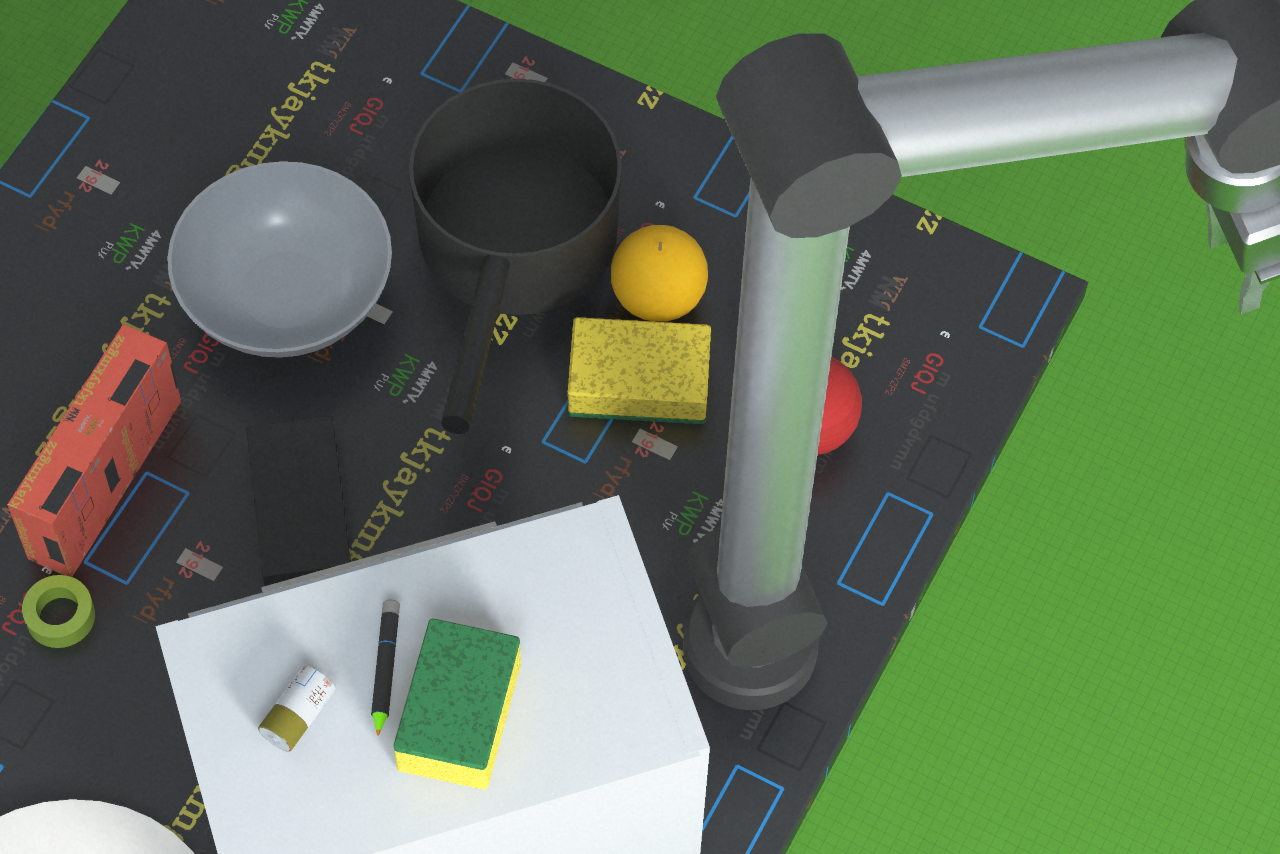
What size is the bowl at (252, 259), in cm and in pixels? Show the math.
Actual size: about 17.8 cm
Opposite edges: (168, 259), (390, 259)
Size in the image = 390 - 168 = 222 px
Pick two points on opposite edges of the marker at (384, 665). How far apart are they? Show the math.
Actual size: about 9.2 cm
Opposite edges: (377, 735), (391, 600)
Size in the image = sqrt((391 - 377)^2 + (735 - 600)^2) = 136 px
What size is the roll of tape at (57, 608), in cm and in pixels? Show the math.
Actual size: about 5.7 cm
Opposite edges: (45, 578), (72, 644)
Size in the image = sqrt((72 - 45)^2 + (644 - 578)^2) = 71 px
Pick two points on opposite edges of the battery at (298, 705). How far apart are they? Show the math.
Actual size: about 5.4 cm
Opposite edges: (271, 743), (321, 674)
Size in the image = sqrt((321 - 271)^2 + (743 - 674)^2) = 85 px
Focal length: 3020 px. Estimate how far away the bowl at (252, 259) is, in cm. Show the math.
Depth = focal length * actual size / size in the image = 3020 * 17.8 / 222 = 242.1 cm
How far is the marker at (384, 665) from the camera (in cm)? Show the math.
Depth = focal length * actual size / size in the image = 3020 * 9.2 / 136 = 204.3 cm
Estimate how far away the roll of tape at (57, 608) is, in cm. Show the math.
Depth = focal length * actual size / size in the image = 3020 * 5.7 / 71 = 242.5 cm
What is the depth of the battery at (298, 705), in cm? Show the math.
Depth = focal length * actual size / size in the image = 3020 * 5.4 / 85 = 191.9 cm
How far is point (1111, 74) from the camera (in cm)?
174.1
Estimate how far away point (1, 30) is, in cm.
374.8
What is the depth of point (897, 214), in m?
2.516
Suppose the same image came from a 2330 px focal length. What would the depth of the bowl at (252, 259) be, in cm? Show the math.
Depth = focal length * actual size / size in the image = 2330 * 17.8 / 222 = 186.8 cm
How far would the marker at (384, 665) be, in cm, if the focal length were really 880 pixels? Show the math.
Depth = focal length * actual size / size in the image = 880 * 9.2 / 136 = 59.5 cm
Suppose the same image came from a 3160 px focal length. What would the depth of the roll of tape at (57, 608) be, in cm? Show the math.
Depth = focal length * actual size / size in the image = 3160 * 5.7 / 71 = 253.7 cm
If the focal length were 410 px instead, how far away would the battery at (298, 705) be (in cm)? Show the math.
Depth = focal length * actual size / size in the image = 410 * 5.4 / 85 = 26.0 cm
